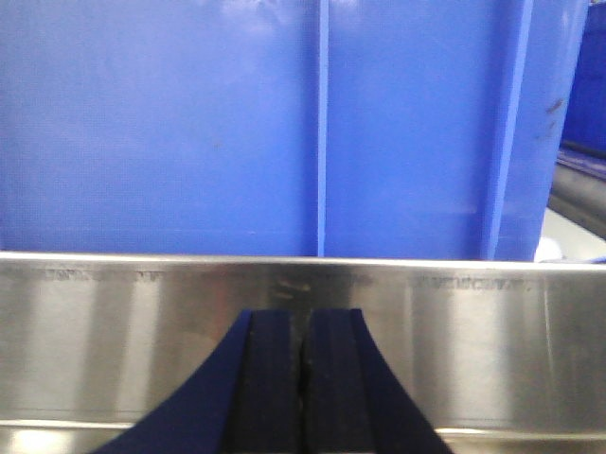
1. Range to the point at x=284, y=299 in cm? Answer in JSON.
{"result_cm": 19.2}
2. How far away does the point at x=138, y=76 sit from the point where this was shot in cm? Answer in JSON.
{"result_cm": 17.6}
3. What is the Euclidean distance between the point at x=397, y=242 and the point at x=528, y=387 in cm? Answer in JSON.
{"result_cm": 8.9}
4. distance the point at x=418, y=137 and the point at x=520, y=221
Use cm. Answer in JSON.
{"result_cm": 4.9}
